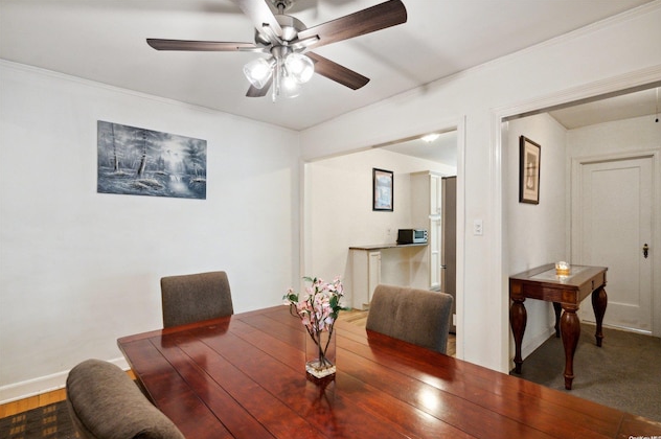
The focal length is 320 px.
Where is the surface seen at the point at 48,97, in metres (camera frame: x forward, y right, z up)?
(2.47, -2.18, 0.94)

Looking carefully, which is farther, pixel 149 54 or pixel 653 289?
pixel 653 289

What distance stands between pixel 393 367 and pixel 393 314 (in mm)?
404

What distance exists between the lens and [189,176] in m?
3.16

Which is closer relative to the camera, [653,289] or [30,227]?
[30,227]

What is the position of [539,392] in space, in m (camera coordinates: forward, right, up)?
(1.03, 0.68, -0.56)

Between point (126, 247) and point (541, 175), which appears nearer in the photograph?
point (126, 247)

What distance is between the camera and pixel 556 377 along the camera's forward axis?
263cm

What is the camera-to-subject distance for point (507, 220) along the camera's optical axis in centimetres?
237

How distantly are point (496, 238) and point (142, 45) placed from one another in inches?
109

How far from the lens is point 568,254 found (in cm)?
415

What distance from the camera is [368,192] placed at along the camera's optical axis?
5.04m

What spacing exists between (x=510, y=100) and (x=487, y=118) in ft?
0.58

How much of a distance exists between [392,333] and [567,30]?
2.10m

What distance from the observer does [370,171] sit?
5.06m

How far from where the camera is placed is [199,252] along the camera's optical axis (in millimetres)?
3221

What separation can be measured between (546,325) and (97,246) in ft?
14.9

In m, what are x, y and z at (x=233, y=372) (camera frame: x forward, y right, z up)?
(1.21, -0.37, -0.58)

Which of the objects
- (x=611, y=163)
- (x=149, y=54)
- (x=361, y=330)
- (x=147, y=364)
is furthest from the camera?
(x=611, y=163)

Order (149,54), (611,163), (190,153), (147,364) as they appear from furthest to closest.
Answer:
1. (611,163)
2. (190,153)
3. (149,54)
4. (147,364)

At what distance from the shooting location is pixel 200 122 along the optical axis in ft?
10.7

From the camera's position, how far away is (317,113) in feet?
11.3

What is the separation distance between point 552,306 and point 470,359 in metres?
2.00
